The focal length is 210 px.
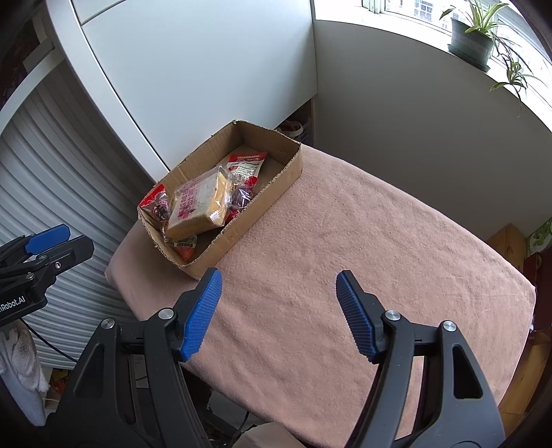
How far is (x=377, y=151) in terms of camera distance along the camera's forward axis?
742 millimetres

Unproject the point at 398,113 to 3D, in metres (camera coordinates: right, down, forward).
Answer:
(0.396, -0.342, 0.553)

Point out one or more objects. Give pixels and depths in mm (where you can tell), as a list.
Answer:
- potted plant (473, 42)
- open cardboard box (276, 183): 293 mm

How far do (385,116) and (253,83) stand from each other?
453 mm

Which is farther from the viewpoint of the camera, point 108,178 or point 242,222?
point 108,178

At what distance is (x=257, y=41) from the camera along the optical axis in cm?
38.0

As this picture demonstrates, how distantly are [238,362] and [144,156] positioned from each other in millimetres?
375

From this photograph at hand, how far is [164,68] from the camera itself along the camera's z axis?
0.873 feet

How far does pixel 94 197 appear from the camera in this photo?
37.2 cm

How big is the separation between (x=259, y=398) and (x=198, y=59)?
564 millimetres

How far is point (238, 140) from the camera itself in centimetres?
40.2

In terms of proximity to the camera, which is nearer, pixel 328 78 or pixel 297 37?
pixel 297 37

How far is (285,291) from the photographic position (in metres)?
0.268

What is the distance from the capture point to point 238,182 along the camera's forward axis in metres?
0.341

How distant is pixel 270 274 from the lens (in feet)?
0.926

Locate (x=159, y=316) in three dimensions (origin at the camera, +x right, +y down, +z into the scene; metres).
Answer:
(-0.047, 0.039, 0.069)

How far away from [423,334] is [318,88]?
82.4 cm

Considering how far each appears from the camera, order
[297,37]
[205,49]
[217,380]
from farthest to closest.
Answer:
[297,37]
[205,49]
[217,380]
